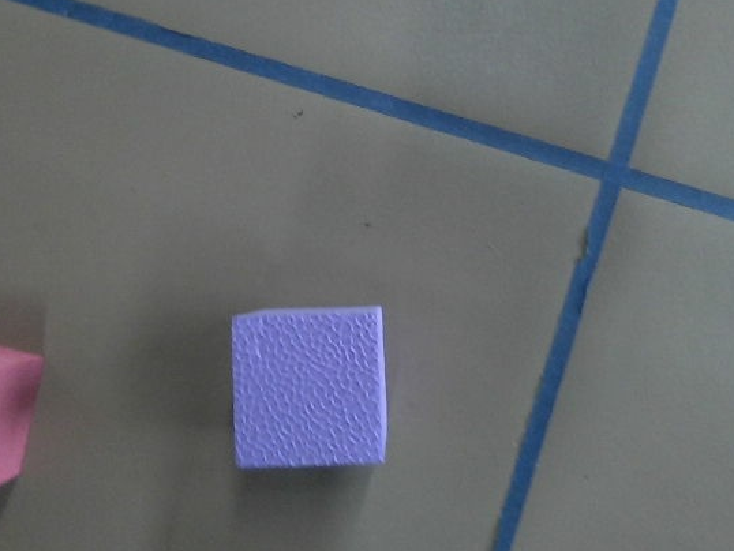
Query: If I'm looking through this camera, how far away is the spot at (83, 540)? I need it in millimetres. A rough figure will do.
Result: About 321 mm from the camera.
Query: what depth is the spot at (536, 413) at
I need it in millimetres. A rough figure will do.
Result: That's 311 mm.
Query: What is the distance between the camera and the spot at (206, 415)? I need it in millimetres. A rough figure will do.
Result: Somewhere near 318 mm.
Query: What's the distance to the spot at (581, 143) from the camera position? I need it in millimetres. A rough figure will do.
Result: 310 mm, roughly.
